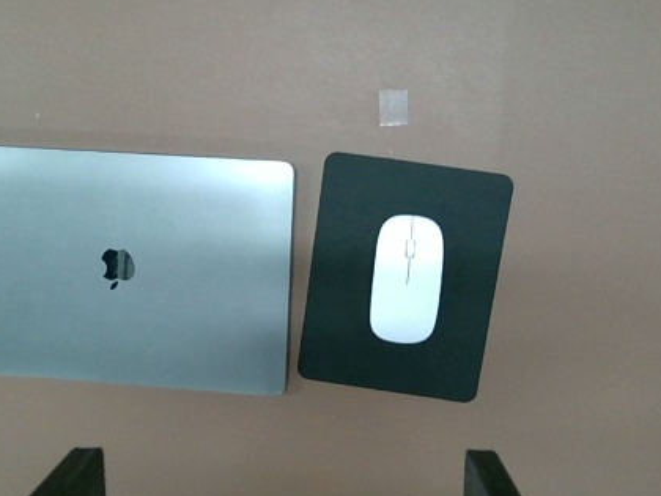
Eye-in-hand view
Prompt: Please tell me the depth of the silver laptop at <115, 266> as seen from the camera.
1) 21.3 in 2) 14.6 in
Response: 1) 21.3 in

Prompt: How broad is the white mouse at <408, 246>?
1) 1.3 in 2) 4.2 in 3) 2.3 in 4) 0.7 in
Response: 3) 2.3 in

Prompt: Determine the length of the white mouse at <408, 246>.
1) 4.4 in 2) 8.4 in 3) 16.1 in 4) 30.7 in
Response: 1) 4.4 in

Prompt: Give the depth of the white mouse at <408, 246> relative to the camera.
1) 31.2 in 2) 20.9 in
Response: 2) 20.9 in

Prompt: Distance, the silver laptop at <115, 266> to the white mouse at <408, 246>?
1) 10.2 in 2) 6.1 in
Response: 1) 10.2 in

